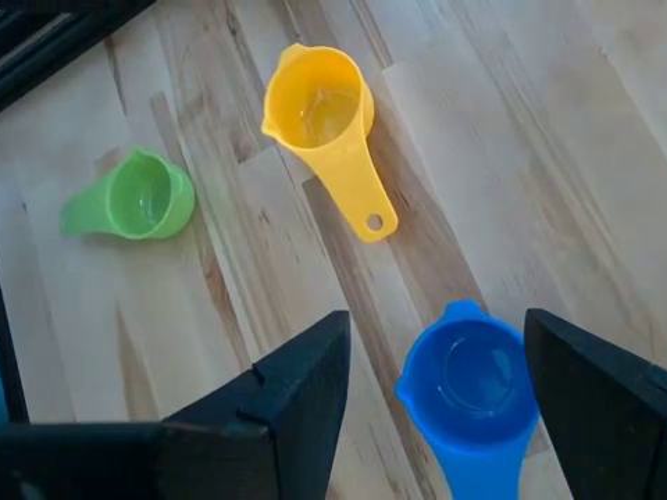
Would the centre of the photo get closer to the green cup at (136, 203) if the green cup at (136, 203) were nudged slightly leftward?
no
In a copy of this image mirrored top-to-bottom, is the blue measuring cup at (464, 390) to the left or right of the green cup at (136, 203)?
right
Suppose you trimmed away the right half of the picture. Would most of the blue measuring cup at (464, 390) remain?
no
